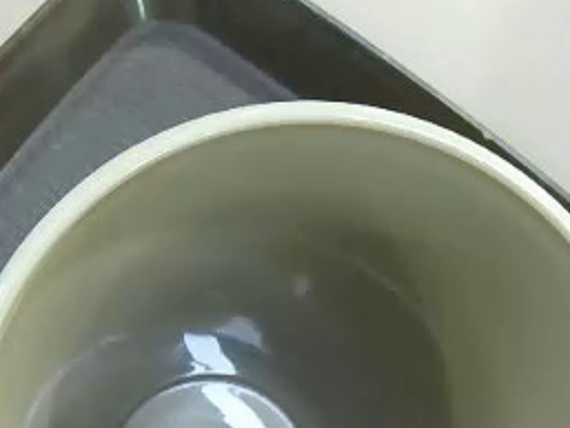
Operator: Which is closer to the camera if you compare the point at <355, 200> and the point at <178, 78>?
Robot: point at <355, 200>
Operator: As seen in the photo, which lies farther from the camera: the point at <473, 231> or the point at <238, 76>?
Robot: point at <238, 76>
Operator: Does the point at <546, 12> appear deeper in the image than the point at <333, 47>?
Robot: Yes
Operator: Estimate the distance that separates the point at <238, 76> and the point at <333, 47>. Report lengths in mm. No need to be exact. Leave out the unit.
Robot: 35
Operator: how far is the point at <473, 231> from the point at <546, 12> in real life
Report lengths in mm. No need to be exact. Leave out the unit.
Robot: 243
